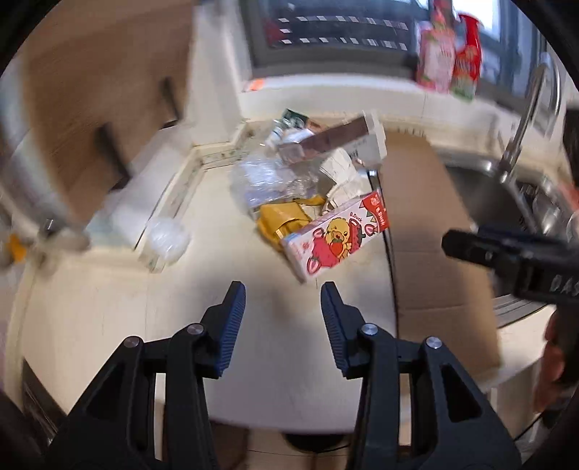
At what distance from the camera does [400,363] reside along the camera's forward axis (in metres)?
0.06

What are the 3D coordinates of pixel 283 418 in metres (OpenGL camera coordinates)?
(-0.003, -0.214, -0.183)

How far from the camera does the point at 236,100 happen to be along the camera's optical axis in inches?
17.61

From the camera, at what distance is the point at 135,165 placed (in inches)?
11.09

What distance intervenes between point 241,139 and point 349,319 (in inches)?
18.33

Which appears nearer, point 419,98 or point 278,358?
point 278,358

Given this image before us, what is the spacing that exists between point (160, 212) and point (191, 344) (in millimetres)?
333

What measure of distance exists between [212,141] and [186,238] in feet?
0.71

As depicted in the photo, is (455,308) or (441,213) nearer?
(455,308)

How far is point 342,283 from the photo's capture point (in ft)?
0.91

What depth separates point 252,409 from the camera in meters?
0.19

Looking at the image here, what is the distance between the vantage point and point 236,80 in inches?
16.75

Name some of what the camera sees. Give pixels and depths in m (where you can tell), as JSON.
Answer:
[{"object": "flat cardboard sheet", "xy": [431, 224], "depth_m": 0.310}, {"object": "brown-and-white box", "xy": [340, 141], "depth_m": 0.309}, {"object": "faucet", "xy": [524, 119]}, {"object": "pink strawberry carton", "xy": [336, 238], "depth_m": 0.272}, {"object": "yellow wrapper", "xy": [285, 220], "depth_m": 0.296}]

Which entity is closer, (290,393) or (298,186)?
(290,393)

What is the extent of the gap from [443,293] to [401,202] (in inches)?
6.65

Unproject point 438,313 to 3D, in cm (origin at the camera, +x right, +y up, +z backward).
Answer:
(20.3, -11.2, -22.8)

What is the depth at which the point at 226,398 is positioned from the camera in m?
0.20

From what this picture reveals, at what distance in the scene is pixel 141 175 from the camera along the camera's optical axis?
0.981 ft
